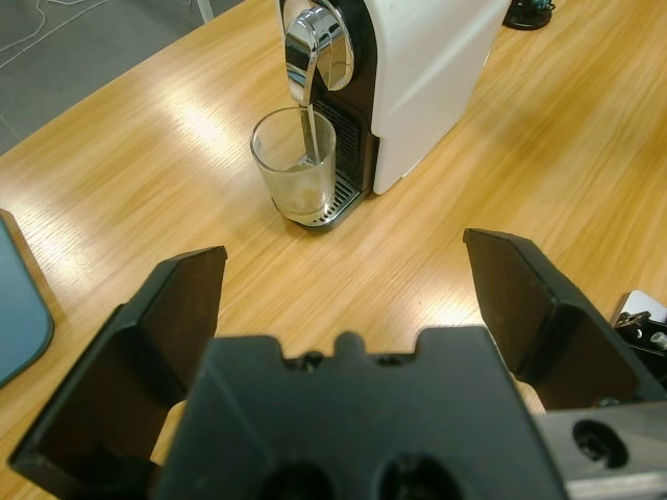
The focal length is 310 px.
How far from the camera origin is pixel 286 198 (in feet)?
0.958

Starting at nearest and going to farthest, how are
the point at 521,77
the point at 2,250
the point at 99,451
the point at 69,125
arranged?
the point at 99,451 < the point at 2,250 < the point at 69,125 < the point at 521,77

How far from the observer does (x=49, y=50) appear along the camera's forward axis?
161.9 cm

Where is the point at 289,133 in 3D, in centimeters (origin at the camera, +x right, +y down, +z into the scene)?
(-4.8, -12.8, 29.2)

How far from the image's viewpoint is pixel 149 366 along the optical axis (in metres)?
0.080

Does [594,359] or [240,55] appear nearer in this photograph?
[594,359]

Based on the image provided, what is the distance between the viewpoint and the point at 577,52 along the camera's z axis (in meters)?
0.471

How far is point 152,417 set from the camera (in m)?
0.082

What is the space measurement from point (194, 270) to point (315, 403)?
71mm

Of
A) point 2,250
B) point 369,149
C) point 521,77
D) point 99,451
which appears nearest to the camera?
point 99,451

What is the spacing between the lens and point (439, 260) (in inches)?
13.37

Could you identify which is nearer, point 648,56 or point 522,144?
point 522,144

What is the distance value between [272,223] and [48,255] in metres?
0.251

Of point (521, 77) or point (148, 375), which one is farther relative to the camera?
point (521, 77)

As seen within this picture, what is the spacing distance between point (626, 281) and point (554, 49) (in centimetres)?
38.4

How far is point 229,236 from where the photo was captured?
0.349 metres

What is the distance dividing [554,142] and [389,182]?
23.9cm

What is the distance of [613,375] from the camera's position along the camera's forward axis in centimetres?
6.4

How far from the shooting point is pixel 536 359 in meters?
0.084

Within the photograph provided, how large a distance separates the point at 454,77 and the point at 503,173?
143 millimetres

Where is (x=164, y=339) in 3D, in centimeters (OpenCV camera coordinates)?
(-4.6, 1.8, 8.1)

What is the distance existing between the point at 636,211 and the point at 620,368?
0.431m

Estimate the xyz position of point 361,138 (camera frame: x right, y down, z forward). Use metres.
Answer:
(0.018, -0.118, 0.276)
